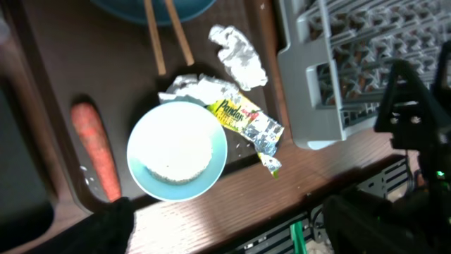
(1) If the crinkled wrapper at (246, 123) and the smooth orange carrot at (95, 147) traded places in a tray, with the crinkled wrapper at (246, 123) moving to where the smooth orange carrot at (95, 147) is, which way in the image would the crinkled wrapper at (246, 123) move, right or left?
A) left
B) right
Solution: A) left
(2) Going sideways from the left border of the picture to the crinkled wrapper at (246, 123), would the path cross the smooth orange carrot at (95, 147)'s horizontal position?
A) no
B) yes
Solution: B) yes
